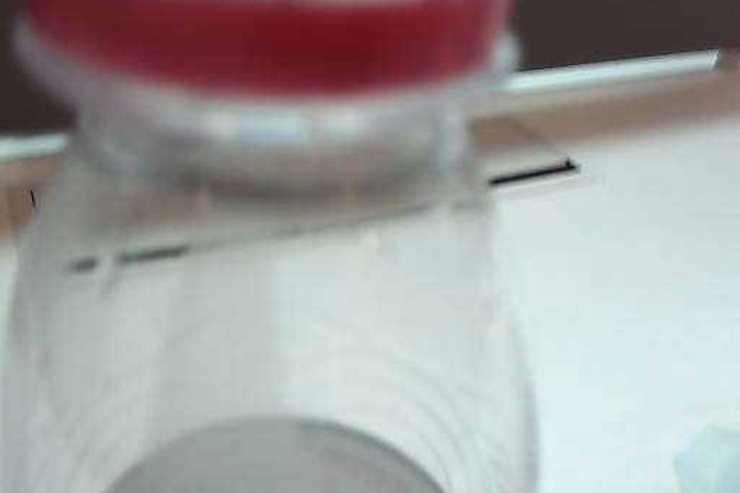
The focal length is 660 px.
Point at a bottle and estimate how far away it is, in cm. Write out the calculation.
Position in the image: (215, 290)
Endpoints: (7, 340), (518, 340)
Apparent size = 518 - 7 = 511 px
True size: about 25.3 cm
Depth = focal length * true size / apparent size = 660 * 25.3 / 511 = 32.7 cm
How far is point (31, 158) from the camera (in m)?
0.457
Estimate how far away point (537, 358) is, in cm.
33.4
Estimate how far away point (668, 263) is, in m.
0.407
